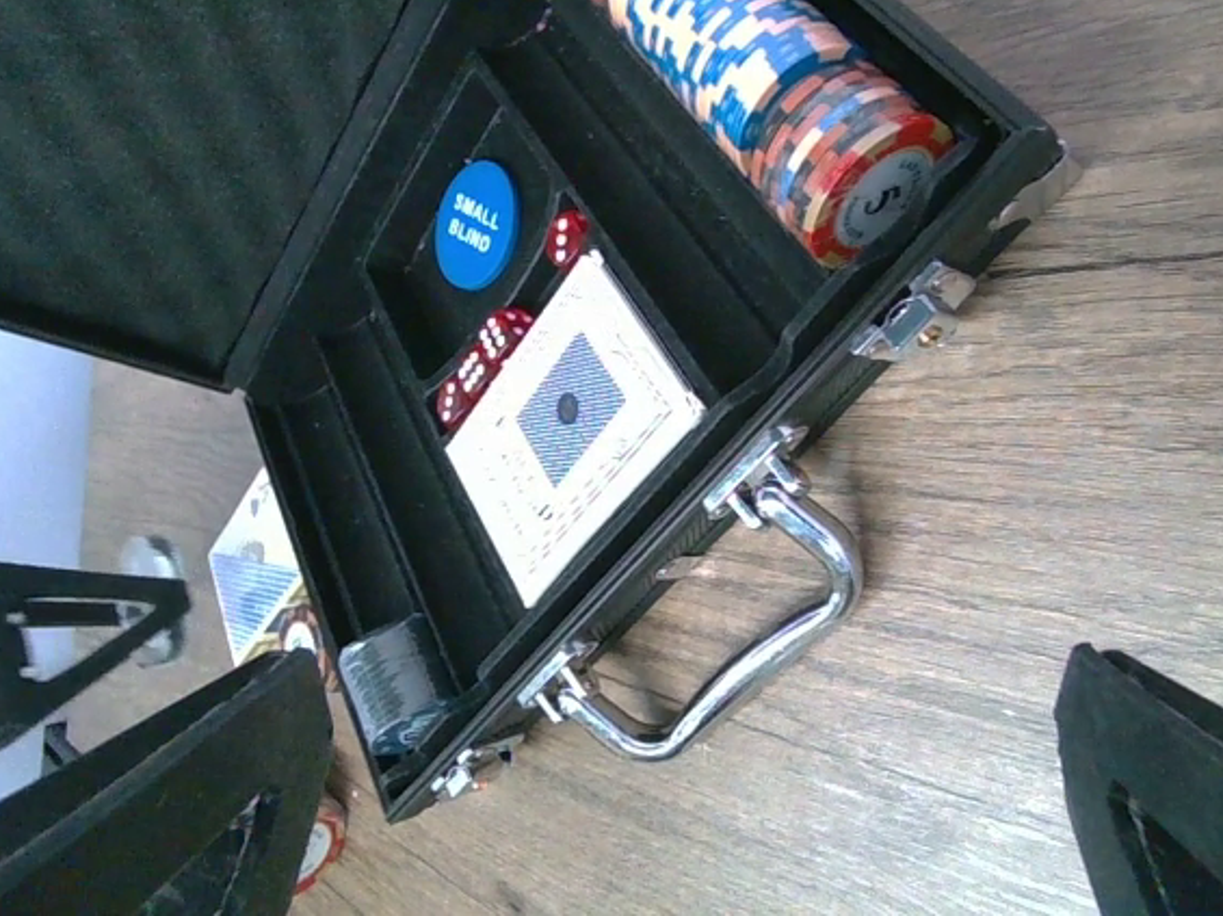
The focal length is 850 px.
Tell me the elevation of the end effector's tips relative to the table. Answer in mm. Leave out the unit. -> 123
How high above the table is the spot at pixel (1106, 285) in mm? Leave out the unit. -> 0
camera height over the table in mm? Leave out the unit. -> 198
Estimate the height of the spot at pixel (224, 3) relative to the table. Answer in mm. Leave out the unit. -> 89
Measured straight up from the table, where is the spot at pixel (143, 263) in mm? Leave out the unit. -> 86
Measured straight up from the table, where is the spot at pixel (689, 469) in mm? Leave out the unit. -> 35
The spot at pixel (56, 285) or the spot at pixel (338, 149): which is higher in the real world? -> spot at pixel (56, 285)
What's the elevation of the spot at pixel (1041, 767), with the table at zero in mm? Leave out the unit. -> 0
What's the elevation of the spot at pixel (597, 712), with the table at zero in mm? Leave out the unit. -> 20
